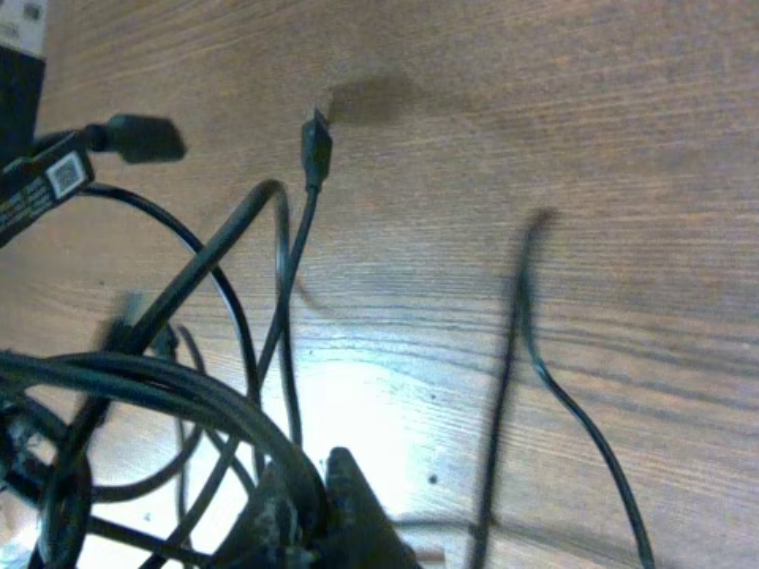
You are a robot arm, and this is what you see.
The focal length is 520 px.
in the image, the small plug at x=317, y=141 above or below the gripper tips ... above
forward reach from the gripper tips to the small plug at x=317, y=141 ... 0.167 m
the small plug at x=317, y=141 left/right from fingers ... 0.003 m left
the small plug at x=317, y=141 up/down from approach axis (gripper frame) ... 0.033 m up
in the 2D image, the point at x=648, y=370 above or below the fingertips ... above
